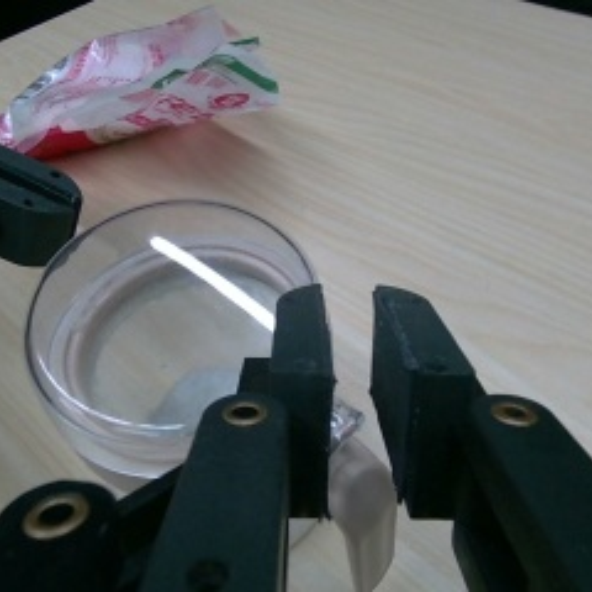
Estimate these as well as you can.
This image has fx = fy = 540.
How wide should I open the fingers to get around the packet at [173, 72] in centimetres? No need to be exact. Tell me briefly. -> 6 centimetres
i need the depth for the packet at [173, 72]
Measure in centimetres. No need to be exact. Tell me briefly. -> Maybe 27 centimetres.
